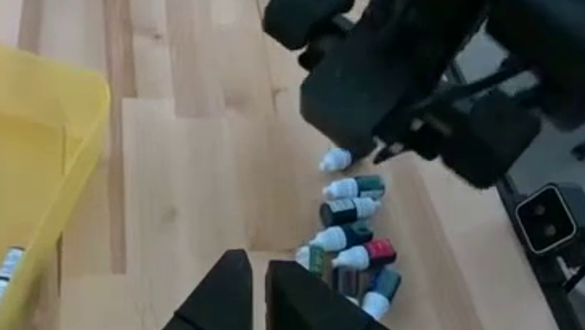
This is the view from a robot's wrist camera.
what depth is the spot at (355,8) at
Approximately 0.570 meters
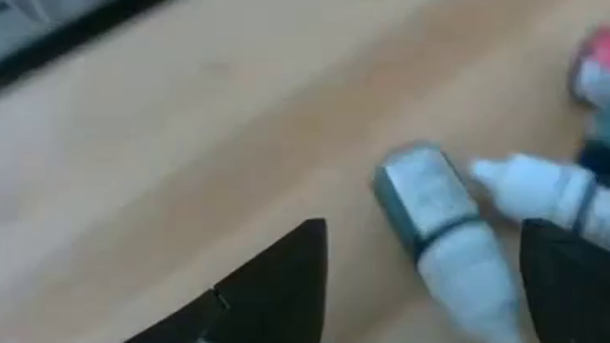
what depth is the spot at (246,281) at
Approximately 0.080 meters
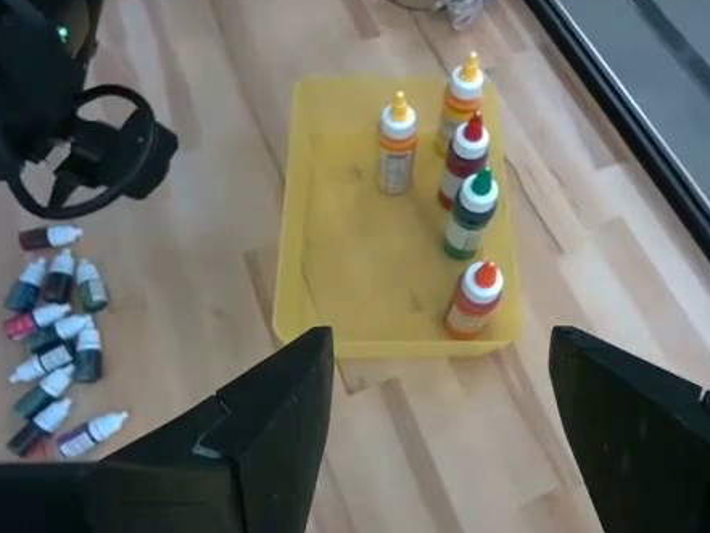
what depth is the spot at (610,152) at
Approximately 0.517 meters
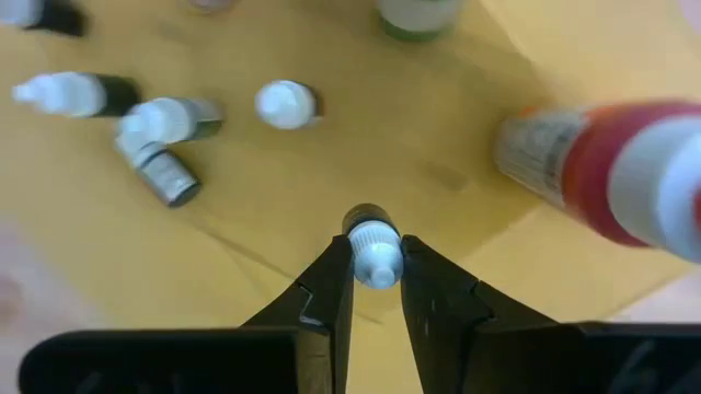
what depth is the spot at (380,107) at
Approximately 0.161 meters
